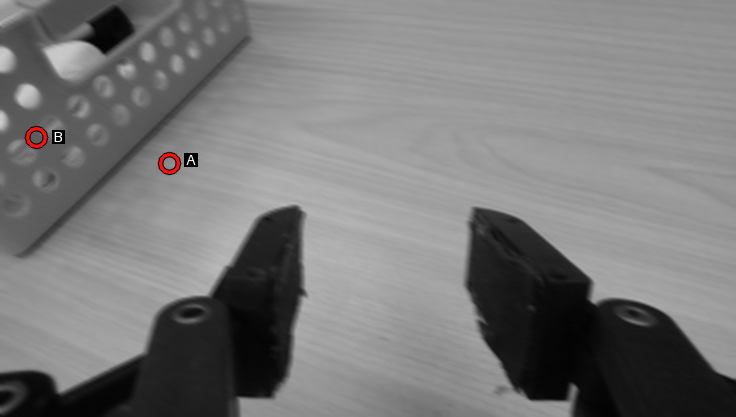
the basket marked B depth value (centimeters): 16.2
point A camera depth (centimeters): 20.9
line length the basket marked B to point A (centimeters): 5.7
